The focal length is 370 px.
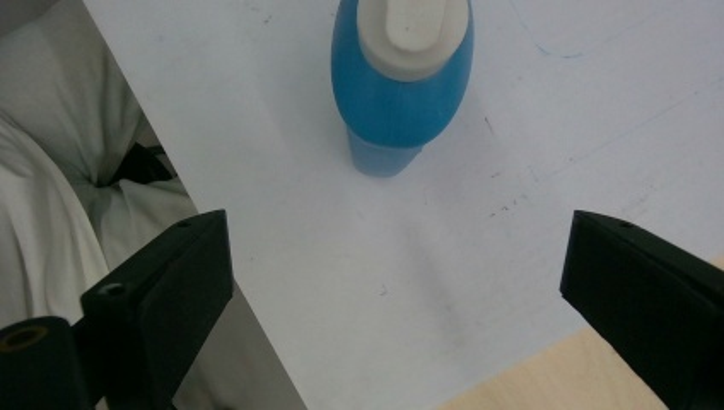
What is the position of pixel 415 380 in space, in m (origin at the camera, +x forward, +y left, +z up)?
(0.302, -0.044, -0.143)

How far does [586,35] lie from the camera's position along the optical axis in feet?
0.97

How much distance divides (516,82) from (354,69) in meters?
0.22

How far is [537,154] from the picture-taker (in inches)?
11.71

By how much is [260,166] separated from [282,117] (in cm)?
4.3

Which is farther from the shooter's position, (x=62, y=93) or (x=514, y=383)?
(x=62, y=93)

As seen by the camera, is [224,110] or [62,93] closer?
[224,110]

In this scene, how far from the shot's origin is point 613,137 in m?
0.30

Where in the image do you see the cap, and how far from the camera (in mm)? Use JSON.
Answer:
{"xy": [414, 35], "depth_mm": 100}

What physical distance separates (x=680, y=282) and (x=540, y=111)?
263 millimetres

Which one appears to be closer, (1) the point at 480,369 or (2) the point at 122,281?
(2) the point at 122,281

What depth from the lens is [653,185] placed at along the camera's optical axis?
29.9 cm

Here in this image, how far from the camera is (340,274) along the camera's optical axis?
300 millimetres

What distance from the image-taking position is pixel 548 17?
0.966 feet

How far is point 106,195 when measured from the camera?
0.46 metres

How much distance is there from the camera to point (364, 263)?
0.30 metres

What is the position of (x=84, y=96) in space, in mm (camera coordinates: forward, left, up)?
(434, 326, 127)

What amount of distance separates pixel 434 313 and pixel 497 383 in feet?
0.26
